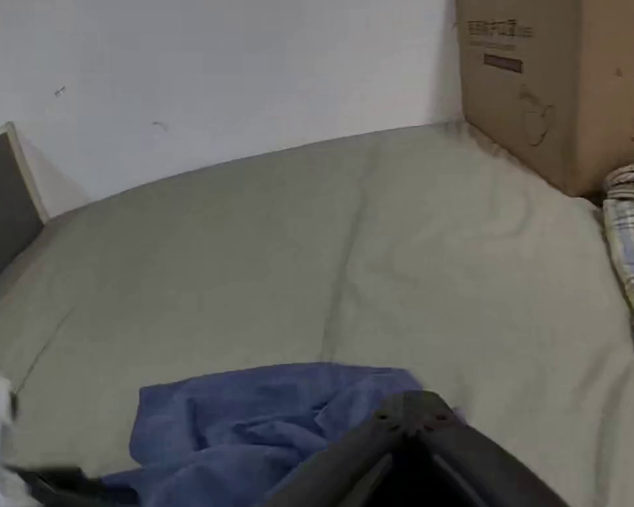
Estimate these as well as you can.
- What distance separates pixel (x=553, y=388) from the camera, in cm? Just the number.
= 27.3
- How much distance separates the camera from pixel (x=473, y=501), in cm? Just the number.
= 5.7
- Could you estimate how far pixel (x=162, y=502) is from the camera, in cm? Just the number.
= 23.2
